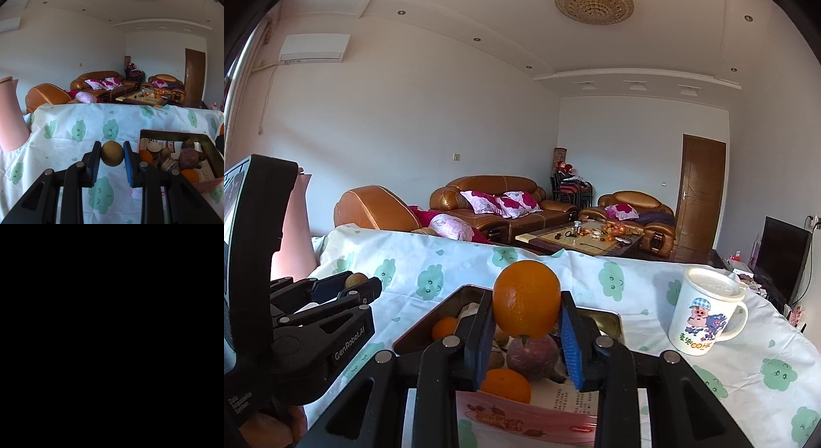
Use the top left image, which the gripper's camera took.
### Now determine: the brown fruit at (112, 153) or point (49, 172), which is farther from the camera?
The brown fruit at (112, 153)

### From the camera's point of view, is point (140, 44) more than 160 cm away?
Yep

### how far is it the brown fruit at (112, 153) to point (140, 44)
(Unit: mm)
4873 mm

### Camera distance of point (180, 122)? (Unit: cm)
28.6 cm

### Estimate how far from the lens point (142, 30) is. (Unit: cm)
333.6 cm

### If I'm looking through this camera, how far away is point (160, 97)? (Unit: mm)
1840 mm

